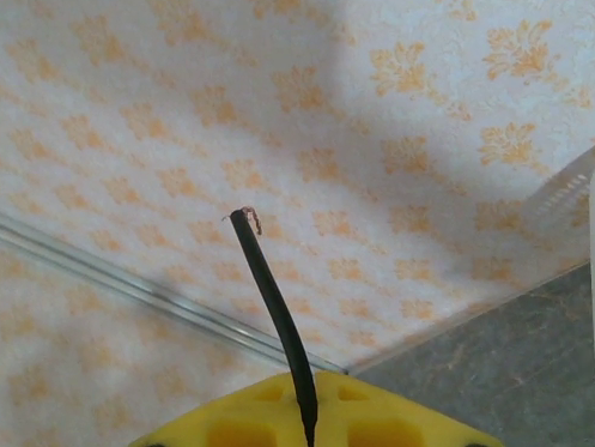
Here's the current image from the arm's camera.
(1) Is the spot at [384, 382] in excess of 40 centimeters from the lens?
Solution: yes
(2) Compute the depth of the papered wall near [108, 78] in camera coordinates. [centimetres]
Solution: It's roughly 47.8 centimeters from the lens.
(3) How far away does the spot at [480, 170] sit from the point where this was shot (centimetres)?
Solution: Maybe 45.1 centimeters.
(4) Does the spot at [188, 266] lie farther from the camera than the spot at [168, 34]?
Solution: yes
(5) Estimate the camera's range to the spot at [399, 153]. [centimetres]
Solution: It's about 46.1 centimeters away.
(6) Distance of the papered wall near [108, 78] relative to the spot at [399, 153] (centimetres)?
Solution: Estimated: 30.4 centimeters.
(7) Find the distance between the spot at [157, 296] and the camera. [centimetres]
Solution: 79.8 centimeters or so.
